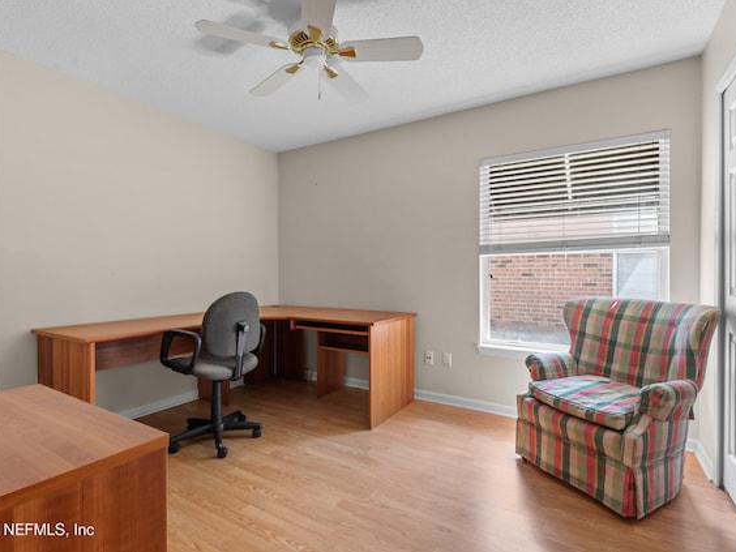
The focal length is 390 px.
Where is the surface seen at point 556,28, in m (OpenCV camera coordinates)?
(1.02, -1.34, 2.13)

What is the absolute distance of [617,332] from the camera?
236 centimetres

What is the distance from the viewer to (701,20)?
6.77 feet

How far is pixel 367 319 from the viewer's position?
308cm

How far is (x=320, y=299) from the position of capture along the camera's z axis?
13.3 ft

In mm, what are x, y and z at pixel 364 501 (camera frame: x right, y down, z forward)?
(-16, 1126, 1960)

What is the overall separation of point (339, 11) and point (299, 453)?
2.52m

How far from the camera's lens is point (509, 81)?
8.94 feet

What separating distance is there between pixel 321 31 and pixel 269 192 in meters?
2.61

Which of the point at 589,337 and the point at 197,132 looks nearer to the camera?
the point at 589,337

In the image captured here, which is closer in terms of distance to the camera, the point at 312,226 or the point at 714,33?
the point at 714,33

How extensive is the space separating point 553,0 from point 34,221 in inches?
129

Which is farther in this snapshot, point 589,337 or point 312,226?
point 312,226

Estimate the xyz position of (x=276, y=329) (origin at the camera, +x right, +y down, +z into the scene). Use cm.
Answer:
(-97, 56, 415)

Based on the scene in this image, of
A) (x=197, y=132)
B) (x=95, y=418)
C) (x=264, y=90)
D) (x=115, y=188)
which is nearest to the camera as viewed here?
(x=95, y=418)

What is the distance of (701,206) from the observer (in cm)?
241

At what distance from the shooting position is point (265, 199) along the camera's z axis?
13.8 feet

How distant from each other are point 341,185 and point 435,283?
1.37m

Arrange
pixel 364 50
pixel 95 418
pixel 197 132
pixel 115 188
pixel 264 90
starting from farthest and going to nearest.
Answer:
1. pixel 197 132
2. pixel 115 188
3. pixel 264 90
4. pixel 364 50
5. pixel 95 418

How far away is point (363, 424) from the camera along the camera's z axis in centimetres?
293

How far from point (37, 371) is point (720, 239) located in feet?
13.5

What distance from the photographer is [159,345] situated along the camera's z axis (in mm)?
2853

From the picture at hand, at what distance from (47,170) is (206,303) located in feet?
4.98
